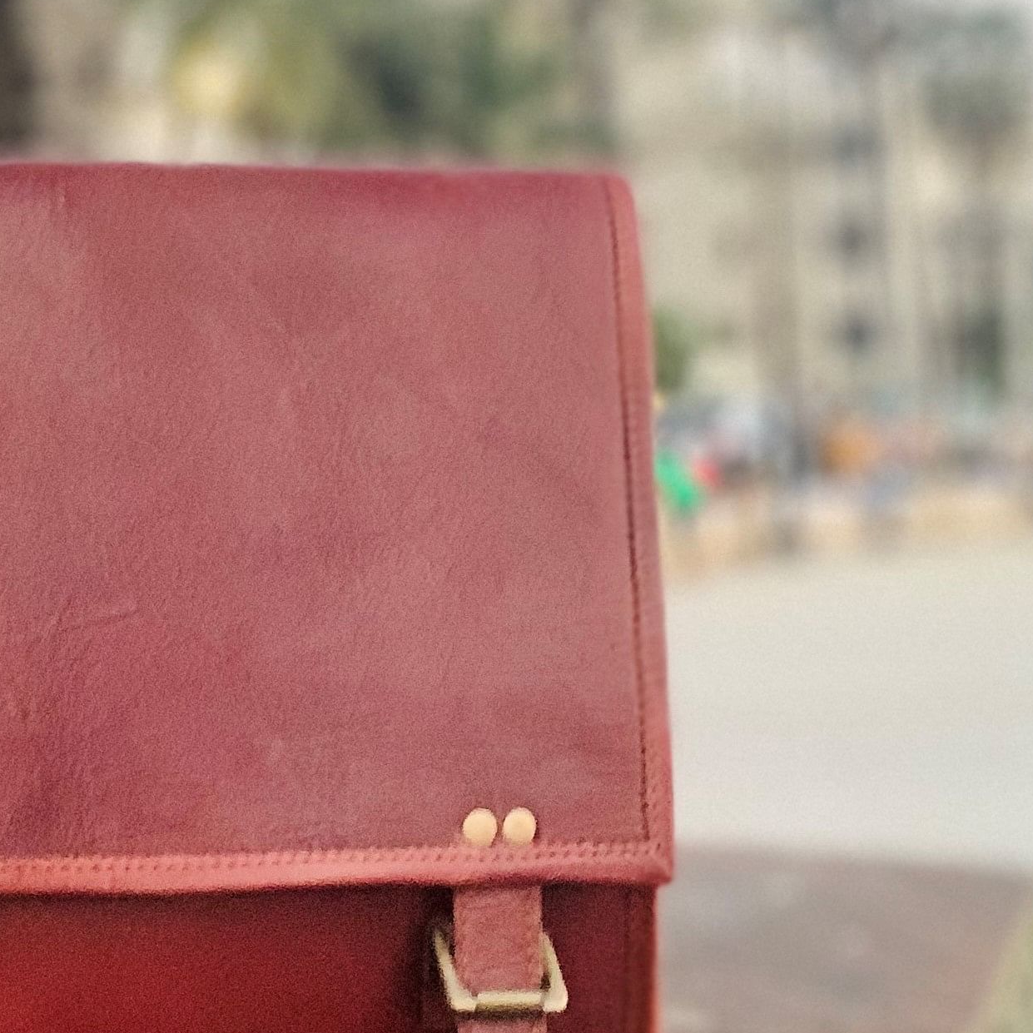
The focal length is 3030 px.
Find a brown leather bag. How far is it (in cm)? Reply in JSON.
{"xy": [118, 892], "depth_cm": 79.1}
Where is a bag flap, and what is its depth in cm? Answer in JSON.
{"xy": [114, 533], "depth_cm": 80.8}
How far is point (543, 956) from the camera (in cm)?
80.5
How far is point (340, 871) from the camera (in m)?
0.797
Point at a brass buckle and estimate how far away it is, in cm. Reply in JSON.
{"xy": [500, 996], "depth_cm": 79.8}
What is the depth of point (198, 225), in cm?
82.3
